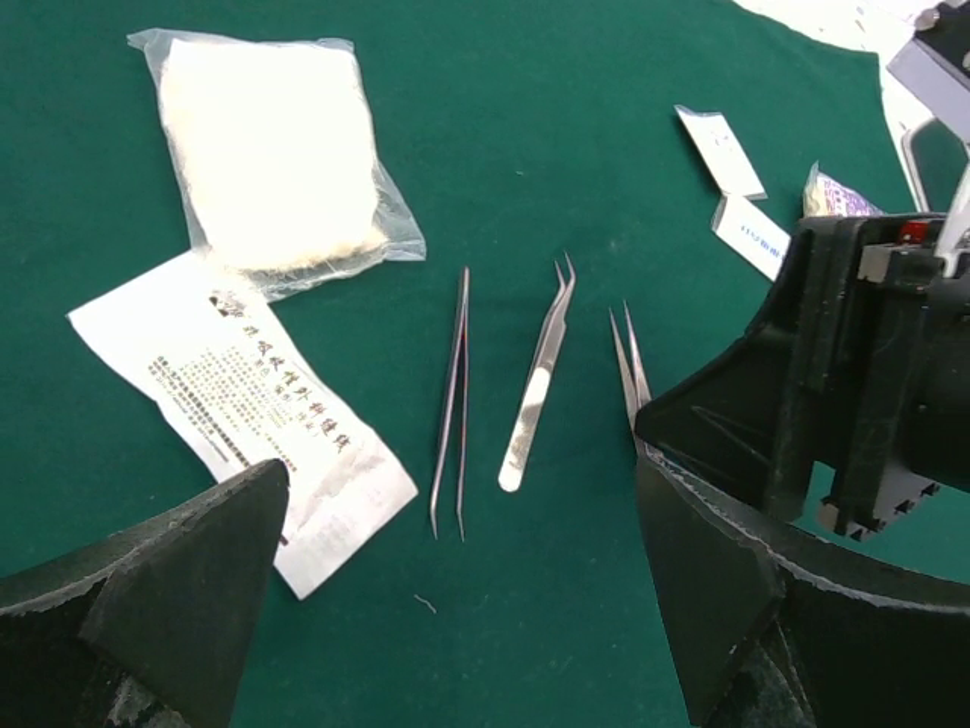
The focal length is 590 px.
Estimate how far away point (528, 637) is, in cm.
23.0
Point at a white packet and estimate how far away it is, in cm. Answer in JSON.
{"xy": [294, 205], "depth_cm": 23.4}
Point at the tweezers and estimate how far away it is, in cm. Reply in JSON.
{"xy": [553, 326], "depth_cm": 28.4}
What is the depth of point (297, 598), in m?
0.20
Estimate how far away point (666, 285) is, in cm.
32.7
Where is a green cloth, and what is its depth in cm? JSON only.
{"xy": [534, 143], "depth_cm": 32.4}
